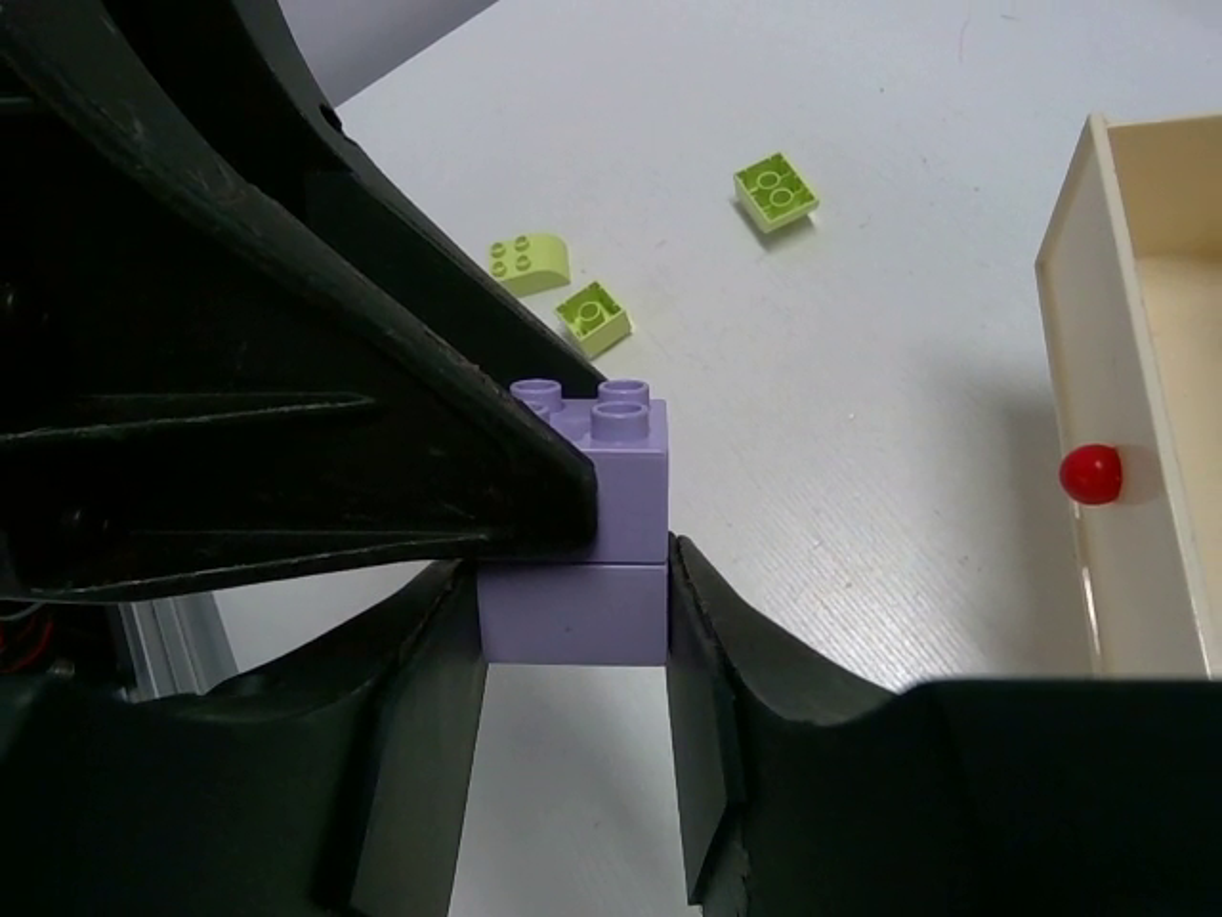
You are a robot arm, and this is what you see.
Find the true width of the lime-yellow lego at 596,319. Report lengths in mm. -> 31 millimetres
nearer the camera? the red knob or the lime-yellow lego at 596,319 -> the red knob
